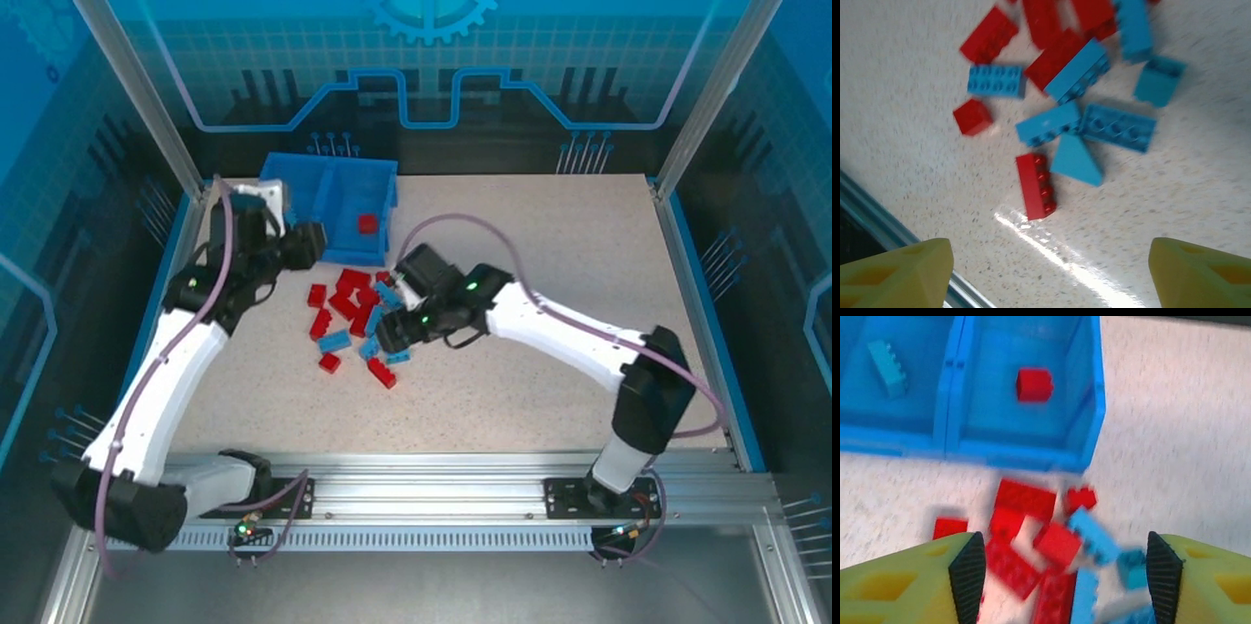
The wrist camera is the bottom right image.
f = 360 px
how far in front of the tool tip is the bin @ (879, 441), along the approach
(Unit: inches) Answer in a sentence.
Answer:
The forward offset of the bin @ (879, 441) from the gripper's fingertips along the gripper's axis is 9.0 inches.
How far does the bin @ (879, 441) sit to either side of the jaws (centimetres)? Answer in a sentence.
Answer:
For the fingers to line up with the bin @ (879, 441), the hand should shift 18.4 centimetres to the left.
